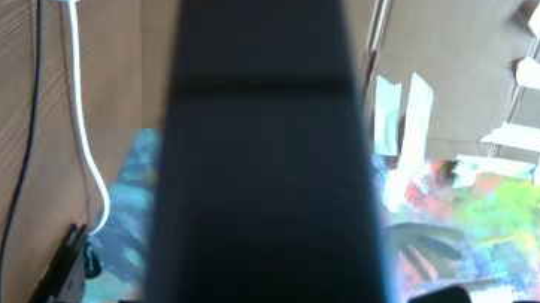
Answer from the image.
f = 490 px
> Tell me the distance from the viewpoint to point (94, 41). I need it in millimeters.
635 mm.
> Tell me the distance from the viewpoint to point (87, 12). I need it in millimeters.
599 mm.
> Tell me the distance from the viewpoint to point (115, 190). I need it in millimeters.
1042 mm.
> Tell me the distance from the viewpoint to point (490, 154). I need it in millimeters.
1075 mm.
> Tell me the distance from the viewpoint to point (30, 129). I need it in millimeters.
469 mm.
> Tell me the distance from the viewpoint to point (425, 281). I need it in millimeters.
1265 mm.
